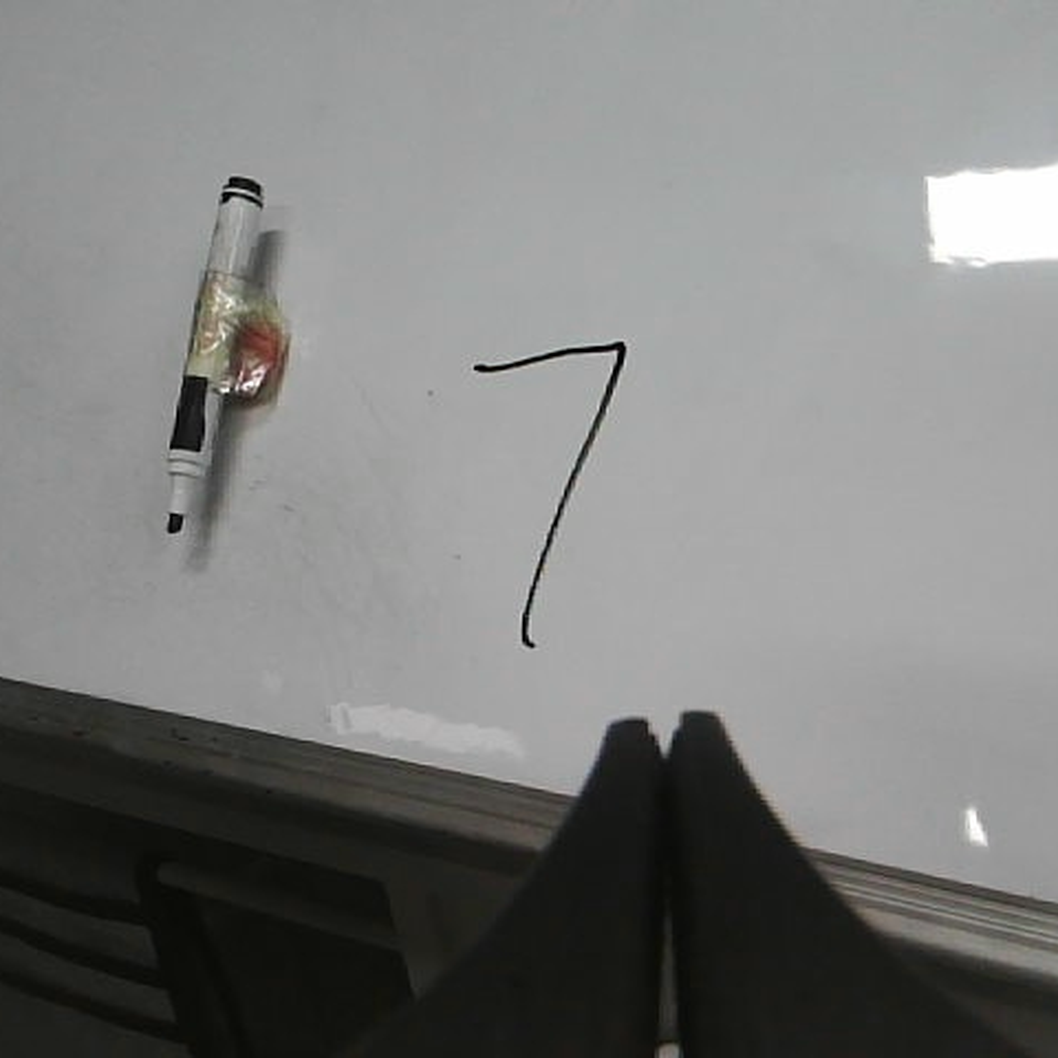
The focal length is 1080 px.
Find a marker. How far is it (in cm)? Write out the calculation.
Position in the image: (241, 203)
Endpoints: (173, 533), (245, 179)
Span in the image = √((245 − 173)² + (533 − 179)²) = 361 px
True span ≈ 14.0 cm
Distance from the camera = focal length × true span ÷ span in the image = 1080 × 14.0 ÷ 361 = 41.9 cm
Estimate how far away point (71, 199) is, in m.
0.51
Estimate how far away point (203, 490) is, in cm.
42.8
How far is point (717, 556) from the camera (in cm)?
33.7
